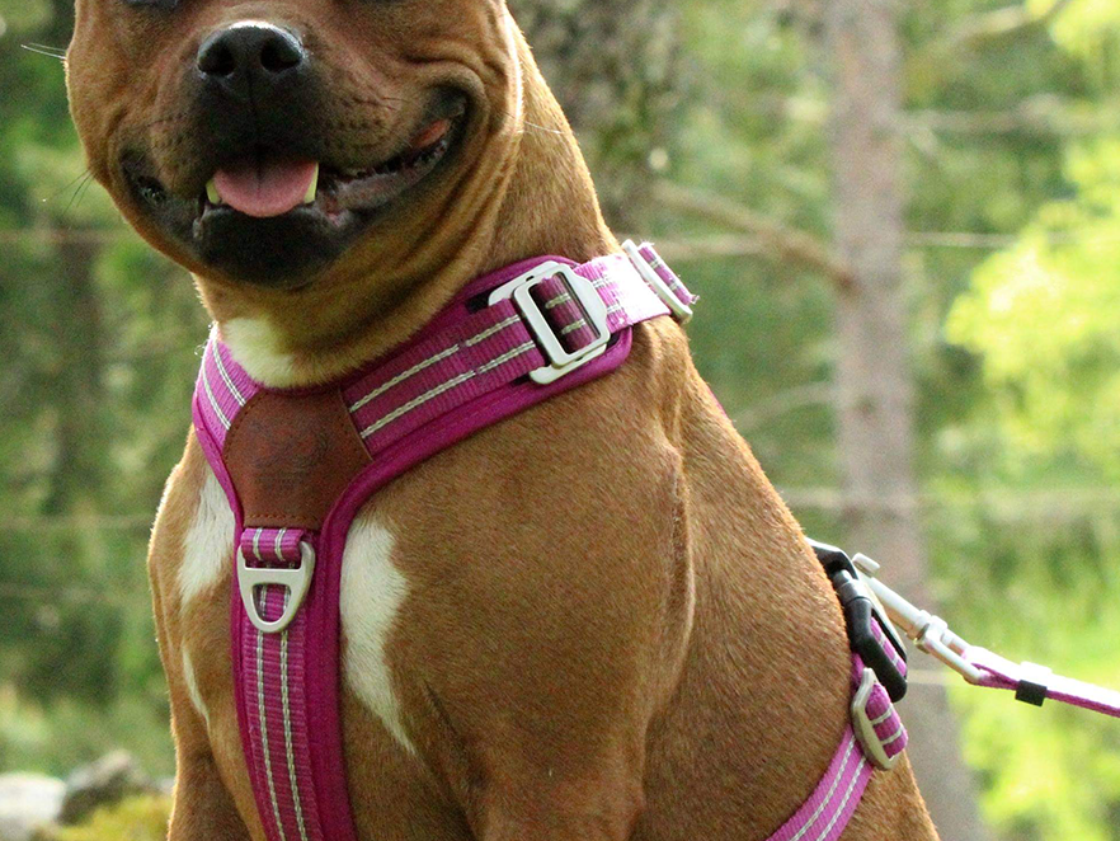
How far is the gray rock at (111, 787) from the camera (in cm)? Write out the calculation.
Edges: (59, 817), (147, 775)
True size: about 29.9 cm
Size in the image = sqrt((147 - 59)^2 + (817 - 775)^2) = 98 px
Focal length: about 2040 px
Depth = focal length * true size / size in the image = 2040 * 29.9 / 98 = 622.4 cm
